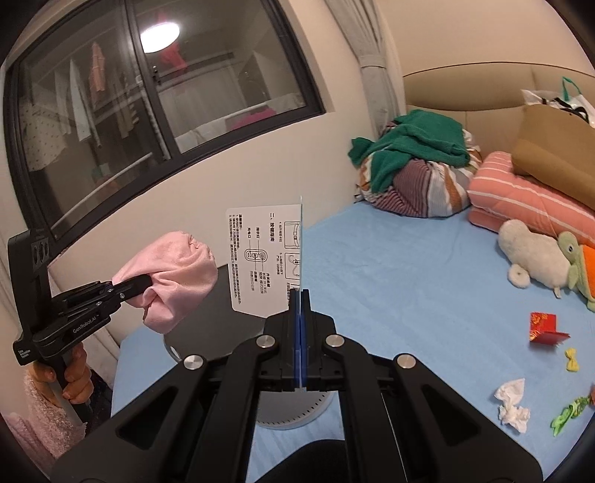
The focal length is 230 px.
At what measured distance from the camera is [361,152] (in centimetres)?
109.1

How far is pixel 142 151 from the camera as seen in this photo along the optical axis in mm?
797

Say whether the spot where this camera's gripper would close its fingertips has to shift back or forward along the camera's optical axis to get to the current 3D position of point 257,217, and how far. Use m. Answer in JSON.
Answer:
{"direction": "forward", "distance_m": 0.036}

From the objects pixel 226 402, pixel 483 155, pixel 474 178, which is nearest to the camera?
pixel 226 402

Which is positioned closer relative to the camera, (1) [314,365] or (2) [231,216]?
(1) [314,365]

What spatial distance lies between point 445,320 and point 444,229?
40.8cm

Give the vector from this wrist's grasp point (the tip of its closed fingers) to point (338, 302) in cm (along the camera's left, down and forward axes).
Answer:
(-11.4, 14.4, 49.2)

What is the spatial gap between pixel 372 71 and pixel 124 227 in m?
1.385

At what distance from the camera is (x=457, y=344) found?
365 millimetres

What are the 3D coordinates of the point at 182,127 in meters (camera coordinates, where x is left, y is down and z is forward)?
(0.544, -0.525, 0.896)

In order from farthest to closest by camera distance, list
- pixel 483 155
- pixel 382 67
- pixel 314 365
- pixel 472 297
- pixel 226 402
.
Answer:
pixel 382 67
pixel 483 155
pixel 472 297
pixel 314 365
pixel 226 402

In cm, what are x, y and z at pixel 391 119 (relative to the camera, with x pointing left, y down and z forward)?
(-50.1, -63.4, 102.9)

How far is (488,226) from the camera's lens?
23.36 inches

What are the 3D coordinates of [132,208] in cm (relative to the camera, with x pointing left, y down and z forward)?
(66.8, -12.1, 74.9)

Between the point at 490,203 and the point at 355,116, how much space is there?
807 mm

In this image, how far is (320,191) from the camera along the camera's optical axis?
1.095 m

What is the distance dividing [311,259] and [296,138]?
1.796 feet

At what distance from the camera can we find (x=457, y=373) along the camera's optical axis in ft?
1.025

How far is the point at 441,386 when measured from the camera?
5.0cm

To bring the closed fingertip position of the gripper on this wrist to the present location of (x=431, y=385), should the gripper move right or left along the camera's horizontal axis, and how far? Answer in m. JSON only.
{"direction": "right", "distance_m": 0.041}

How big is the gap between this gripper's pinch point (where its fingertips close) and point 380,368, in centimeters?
6.7

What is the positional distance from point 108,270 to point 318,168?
3.567 ft

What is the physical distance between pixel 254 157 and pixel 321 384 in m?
0.959

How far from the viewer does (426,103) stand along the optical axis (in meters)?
0.990

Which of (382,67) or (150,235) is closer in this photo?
(150,235)

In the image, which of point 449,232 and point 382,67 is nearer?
point 449,232

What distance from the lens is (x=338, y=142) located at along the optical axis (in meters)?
1.062
